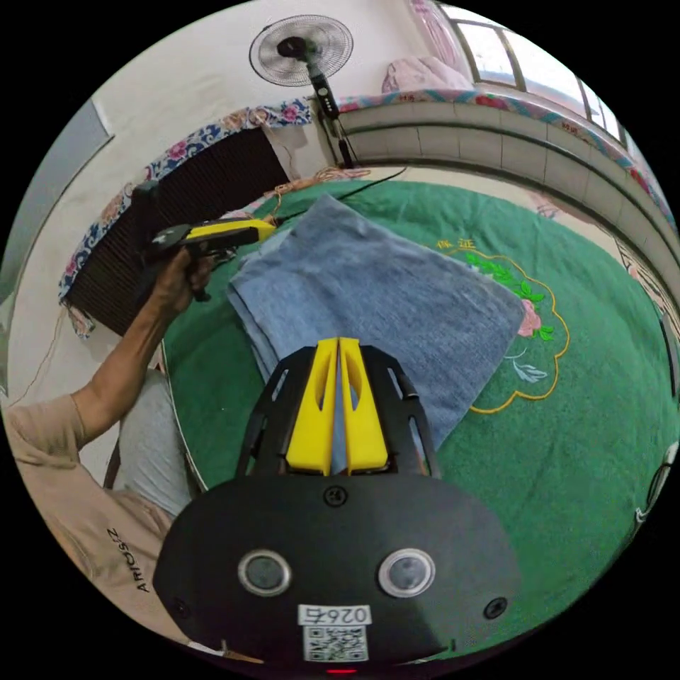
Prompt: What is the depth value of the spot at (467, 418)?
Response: ~20.6 centimeters

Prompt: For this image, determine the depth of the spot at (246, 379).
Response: ~33.7 centimeters

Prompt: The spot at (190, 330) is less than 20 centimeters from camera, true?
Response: No

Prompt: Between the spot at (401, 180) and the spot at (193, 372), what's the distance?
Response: ~87.9 centimeters

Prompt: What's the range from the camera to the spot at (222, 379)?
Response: ~35.5 centimeters

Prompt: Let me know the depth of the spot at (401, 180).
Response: ~54.7 centimeters

